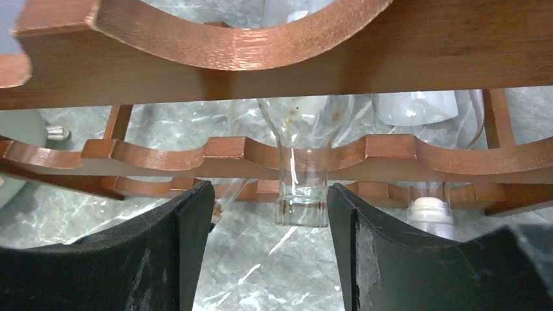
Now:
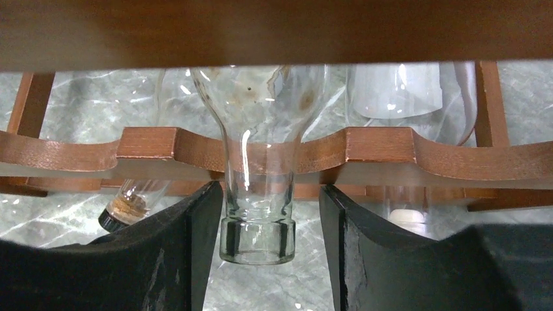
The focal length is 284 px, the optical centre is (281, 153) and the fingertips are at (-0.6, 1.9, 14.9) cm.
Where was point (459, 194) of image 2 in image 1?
[472, 196]
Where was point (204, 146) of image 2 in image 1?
[263, 150]
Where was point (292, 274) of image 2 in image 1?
[331, 260]
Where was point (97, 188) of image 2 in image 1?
[167, 191]
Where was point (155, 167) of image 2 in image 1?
[230, 166]
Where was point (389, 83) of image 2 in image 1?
[407, 95]
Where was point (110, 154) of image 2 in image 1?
[194, 157]
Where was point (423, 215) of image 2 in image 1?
[442, 202]
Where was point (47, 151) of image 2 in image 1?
[150, 156]
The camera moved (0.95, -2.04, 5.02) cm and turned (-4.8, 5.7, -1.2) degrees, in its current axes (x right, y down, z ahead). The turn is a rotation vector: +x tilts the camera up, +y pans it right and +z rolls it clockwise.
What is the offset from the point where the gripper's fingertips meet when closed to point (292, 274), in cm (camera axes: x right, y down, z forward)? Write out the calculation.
Same point in image 1: (331, 260)
Lens distortion: small
Without the rotation = (331, 260) rotated by (4.8, -5.7, 1.2) degrees = (299, 233)
Disparity in y = 233 - 274 = -41 px
Pixels from centre = 233 - 153 = 80 px
Depth = (focal length * move down - pixels from centre * move ahead) / disparity = (284 * (-2.04) - 80 * 5.02) / (-41) = (-579.36 - 401.6) / (-41) = -980.96 / (-41) = 23.9 cm
Right of the camera = (x - centre x) * depth / focal length = (292 - 281) * 23.9 / 284 = 0.9 cm
Down from the camera = (y - centre y) * depth / focal length = (274 - 153) * 23.9 / 284 = 10.2 cm
From the fingertips = (right, down, depth) - fingertips = (0.9, 10.2, 23.9) - (-0.6, 1.9, 14.9) = (1.5, 8.3, 9.0) cm
Would the fingertips close on that exact spot? no
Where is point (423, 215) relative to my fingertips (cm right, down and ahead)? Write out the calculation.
Same point in image 1: (442, 202)
Lens distortion: small
Without the rotation = (442, 202) rotated by (4.8, -5.7, 1.2) degrees = (404, 179)
Disparity in y = 179 - 215 = -36 px
Pixels from centre = 179 - 153 = 26 px
Depth = (focal length * move down - pixels from centre * move ahead) / disparity = (284 * (-2.04) - 26 * 5.02) / (-36) = (-579.36 - 130.52) / (-36) = -709.88 / (-36) = 19.7 cm
Right of the camera = (x - centre x) * depth / focal length = (423 - 281) * 19.7 / 284 = 9.8 cm
Down from the camera = (y - centre y) * depth / focal length = (215 - 153) * 19.7 / 284 = 4.3 cm
From the fingertips = (right, down, depth) - fingertips = (9.8, 4.3, 19.7) - (-0.6, 1.9, 14.9) = (10.4, 2.4, 4.8) cm
Would the fingertips close on that exact spot? no
